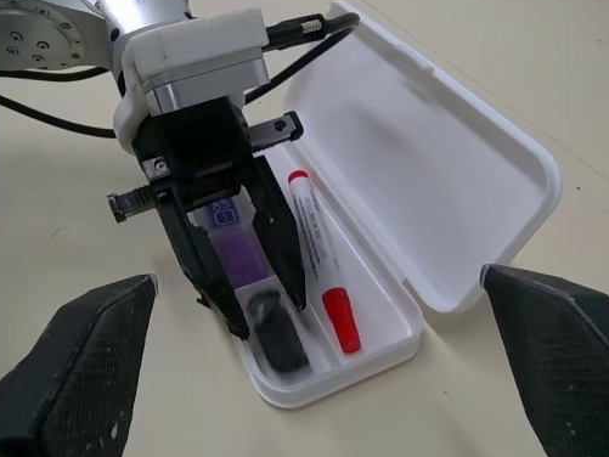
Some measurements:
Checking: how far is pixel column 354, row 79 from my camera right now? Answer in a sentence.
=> In this image, the depth of pixel column 354, row 79 is roughly 28.6 cm.
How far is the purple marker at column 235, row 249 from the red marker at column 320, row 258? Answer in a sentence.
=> The purple marker at column 235, row 249 and the red marker at column 320, row 258 are 4.7 cm apart.
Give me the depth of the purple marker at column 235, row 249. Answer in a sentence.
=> The purple marker at column 235, row 249 has a depth from the camera of 25.5 cm.
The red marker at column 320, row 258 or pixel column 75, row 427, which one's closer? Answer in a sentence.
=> Measured from the camera, the closer of pixel column 75, row 427 and the red marker at column 320, row 258 is pixel column 75, row 427.
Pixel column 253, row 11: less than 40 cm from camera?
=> Yes.
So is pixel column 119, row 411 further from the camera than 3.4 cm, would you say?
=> Yes.
